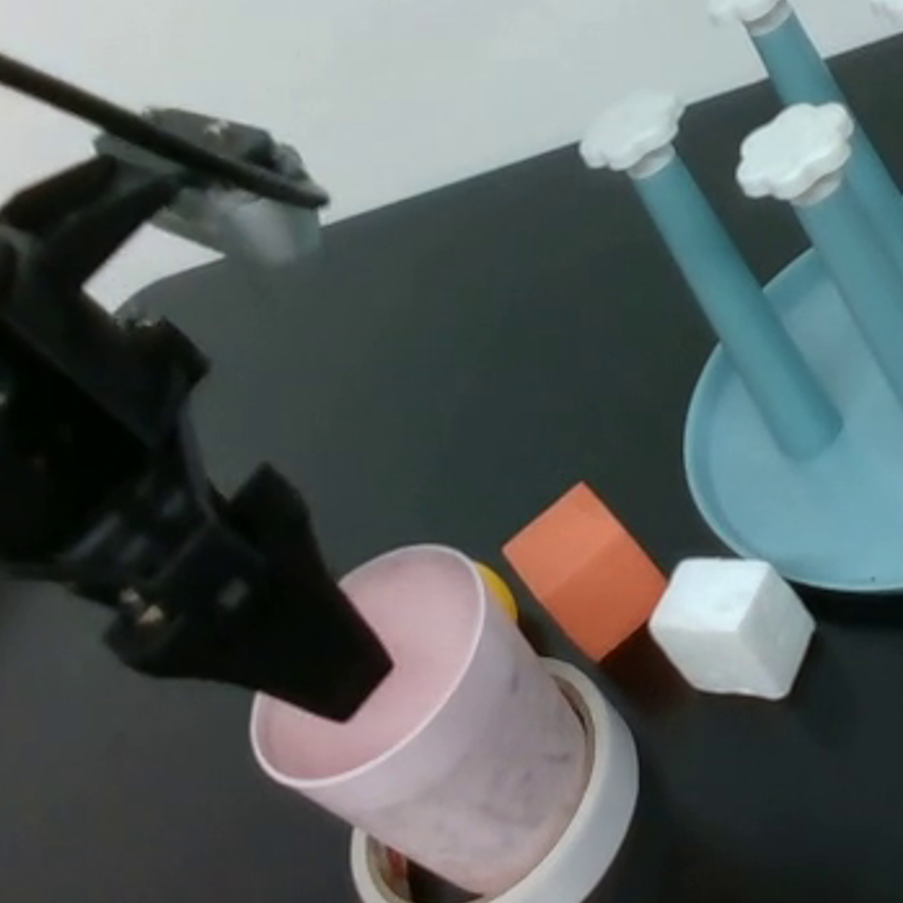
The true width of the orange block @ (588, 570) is 1.7 in.
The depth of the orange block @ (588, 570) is 16.9 in.
